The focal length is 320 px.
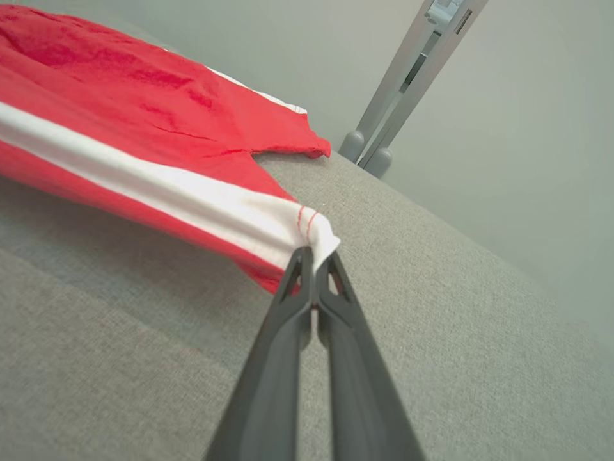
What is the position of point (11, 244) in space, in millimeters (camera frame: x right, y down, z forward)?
(-178, 9, 181)

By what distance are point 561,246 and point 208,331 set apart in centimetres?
69.9

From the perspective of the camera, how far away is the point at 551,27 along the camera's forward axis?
433mm

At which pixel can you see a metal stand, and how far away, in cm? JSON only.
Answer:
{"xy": [399, 83], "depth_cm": 57.0}

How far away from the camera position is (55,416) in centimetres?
14.8

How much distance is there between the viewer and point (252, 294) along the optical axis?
218 mm

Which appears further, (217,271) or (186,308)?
(217,271)

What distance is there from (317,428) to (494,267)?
0.277 m

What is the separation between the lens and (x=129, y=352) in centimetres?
17.3

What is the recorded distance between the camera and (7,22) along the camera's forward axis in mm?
240

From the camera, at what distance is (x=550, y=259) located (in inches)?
25.14

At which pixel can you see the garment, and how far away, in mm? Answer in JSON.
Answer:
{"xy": [84, 116], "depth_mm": 200}

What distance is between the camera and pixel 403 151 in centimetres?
64.9

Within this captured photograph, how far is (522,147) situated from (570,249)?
23.6cm

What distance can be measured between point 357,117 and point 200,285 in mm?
537

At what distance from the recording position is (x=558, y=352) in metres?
0.310

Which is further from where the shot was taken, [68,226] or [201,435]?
[68,226]

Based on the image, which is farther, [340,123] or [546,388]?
[340,123]

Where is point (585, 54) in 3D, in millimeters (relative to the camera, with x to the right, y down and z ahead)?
(397, -250, 434)
